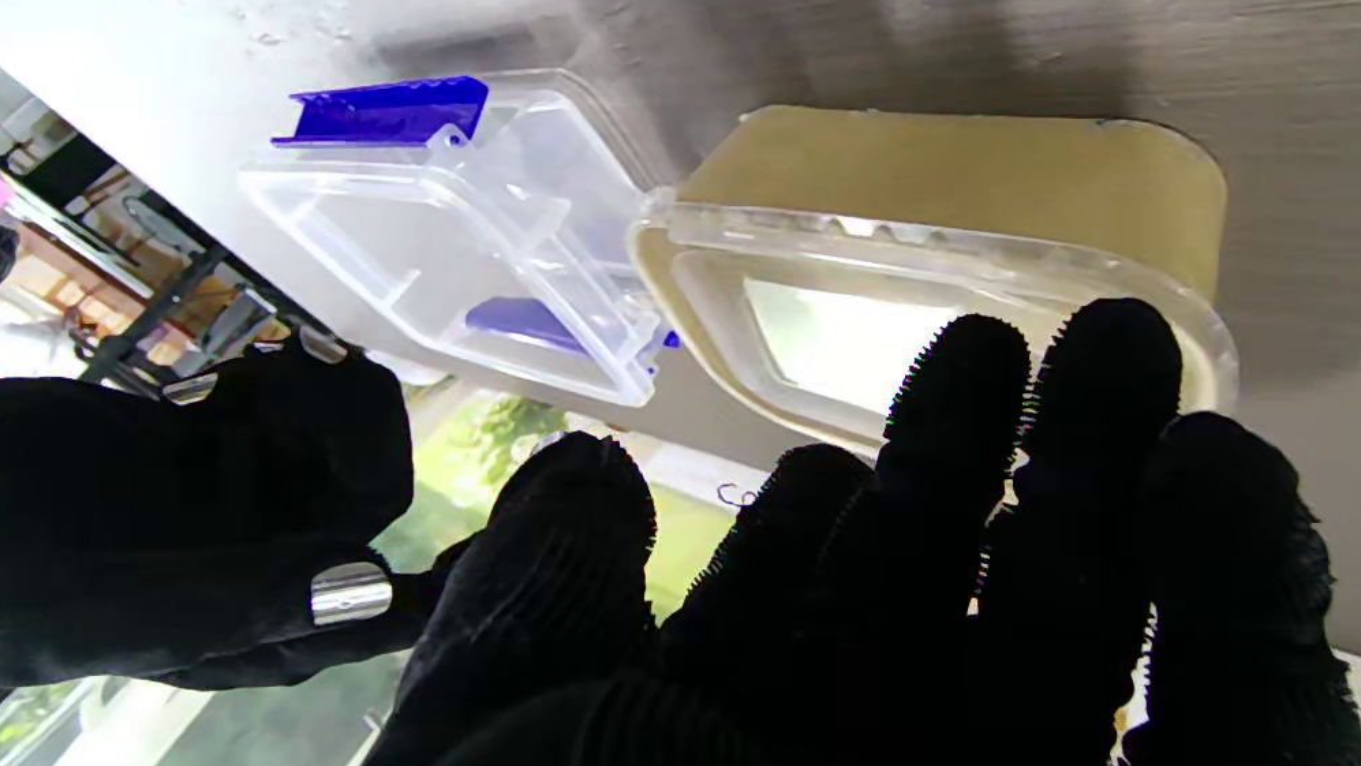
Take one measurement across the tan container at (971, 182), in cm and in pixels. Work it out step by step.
Real size ≈ 16.0 cm
Opposite edges: (642, 278), (1216, 278)
Size in the image = 1216 - 642 = 574 px
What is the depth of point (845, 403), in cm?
24.9
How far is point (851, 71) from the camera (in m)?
0.208
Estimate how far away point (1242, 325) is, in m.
0.211
